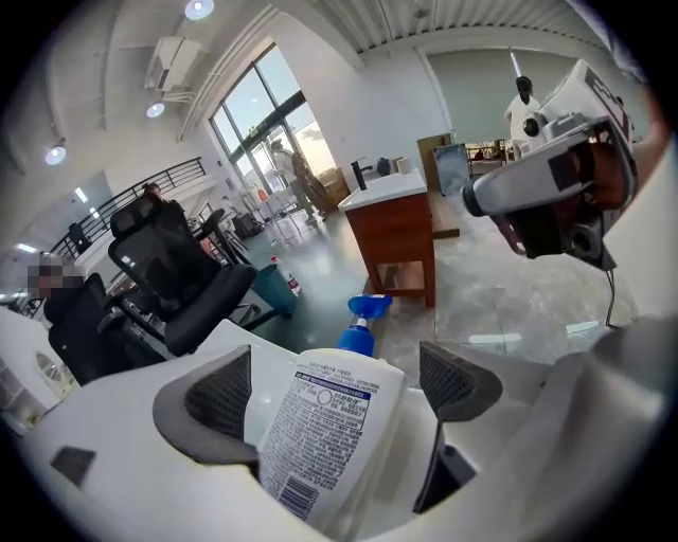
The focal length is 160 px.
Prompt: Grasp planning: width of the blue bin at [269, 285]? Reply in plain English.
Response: Looks like 7.4 inches.

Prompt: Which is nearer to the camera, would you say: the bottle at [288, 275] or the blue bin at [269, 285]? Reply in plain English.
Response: Closer: the blue bin

